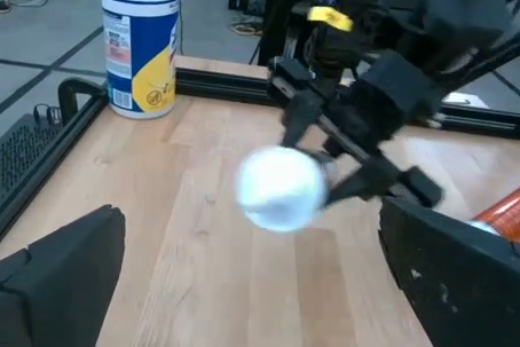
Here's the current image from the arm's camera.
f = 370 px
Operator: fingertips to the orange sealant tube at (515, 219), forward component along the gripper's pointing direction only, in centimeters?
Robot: About 25.5 cm.
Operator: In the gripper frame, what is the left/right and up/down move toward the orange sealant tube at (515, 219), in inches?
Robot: Right: 12.6 in, then down: 6.3 in.
